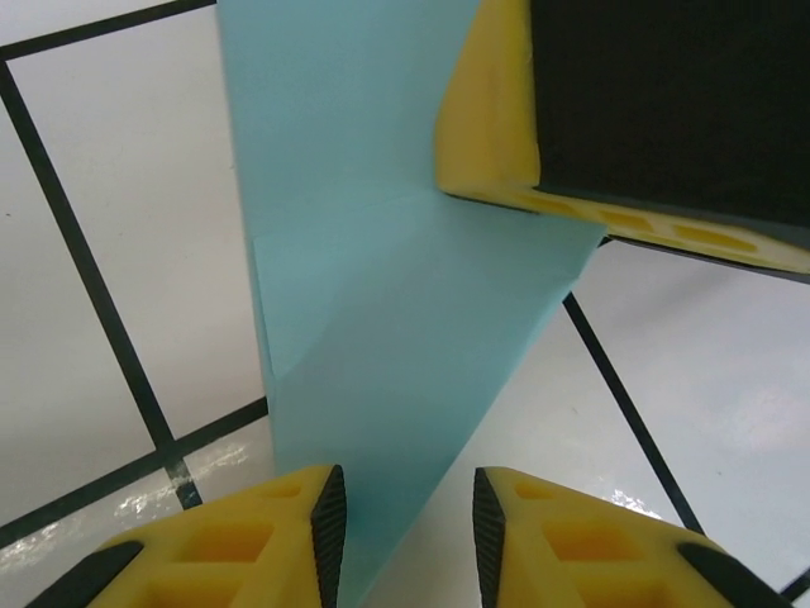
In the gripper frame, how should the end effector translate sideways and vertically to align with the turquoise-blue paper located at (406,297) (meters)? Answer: Left by 0.001 metres / up by 0.022 metres.
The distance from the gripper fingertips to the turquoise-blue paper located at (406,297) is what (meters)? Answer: 0.044 metres.
